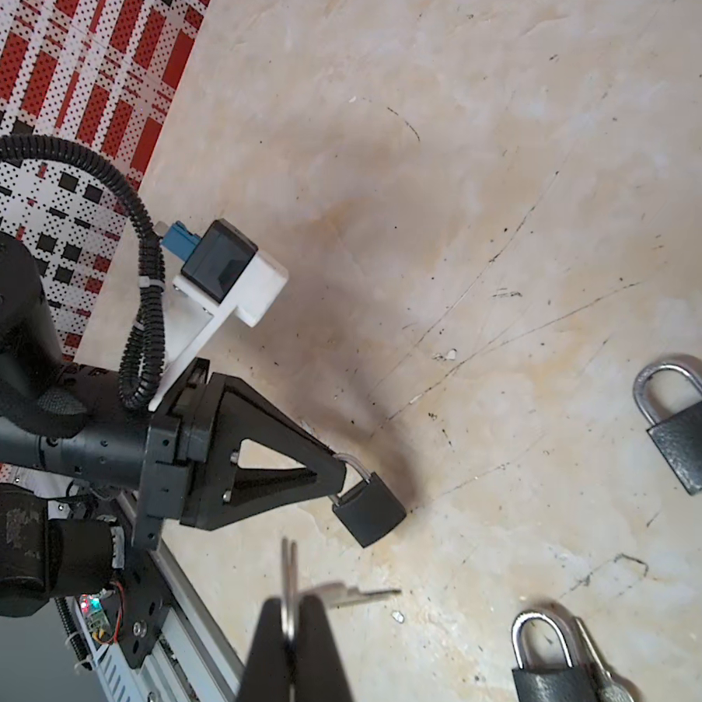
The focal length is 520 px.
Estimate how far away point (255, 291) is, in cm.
25.5
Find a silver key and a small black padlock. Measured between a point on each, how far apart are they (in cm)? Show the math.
Silver key: at (364, 595), depth ≈ 31.2 cm
Small black padlock: at (369, 511), depth ≈ 29.4 cm
Difference across the image ≈ 5.3 cm
Depth difference = 31.2 - 29.4 = 1.8 cm
Total distance = sqrt(difference across the image^2 + depth difference^2) = sqrt(5.3^2 + 1.8^2) = 5.6 cm
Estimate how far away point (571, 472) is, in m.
0.250
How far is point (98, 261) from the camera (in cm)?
73.2
